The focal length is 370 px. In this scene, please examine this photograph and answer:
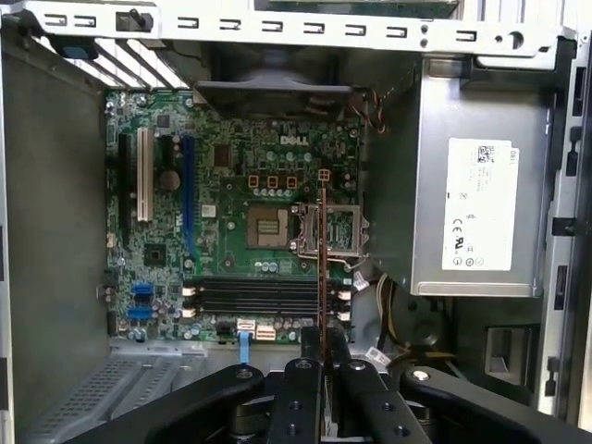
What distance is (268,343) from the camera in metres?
0.373

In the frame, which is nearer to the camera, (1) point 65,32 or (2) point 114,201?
(1) point 65,32

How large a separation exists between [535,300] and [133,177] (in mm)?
343

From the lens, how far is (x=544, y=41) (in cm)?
19.5

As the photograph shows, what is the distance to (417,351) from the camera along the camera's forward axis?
1.138ft

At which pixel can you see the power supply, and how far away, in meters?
(475, 203), 0.217 meters

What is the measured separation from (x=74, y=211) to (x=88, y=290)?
7.6 centimetres

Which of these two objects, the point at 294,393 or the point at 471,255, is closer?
the point at 294,393

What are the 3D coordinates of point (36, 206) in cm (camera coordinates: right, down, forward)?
(-18.9, -1.4, 26.2)

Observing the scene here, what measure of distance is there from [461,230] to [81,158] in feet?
1.019

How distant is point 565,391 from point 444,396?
0.579 feet

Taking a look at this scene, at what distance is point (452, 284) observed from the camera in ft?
0.726

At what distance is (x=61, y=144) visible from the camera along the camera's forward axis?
290mm

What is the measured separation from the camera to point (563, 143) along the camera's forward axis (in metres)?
0.204

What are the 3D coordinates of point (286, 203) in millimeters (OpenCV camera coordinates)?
(-10, -21, 356)

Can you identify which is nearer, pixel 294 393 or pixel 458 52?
pixel 294 393

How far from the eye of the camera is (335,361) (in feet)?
0.420

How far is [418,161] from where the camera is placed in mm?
215
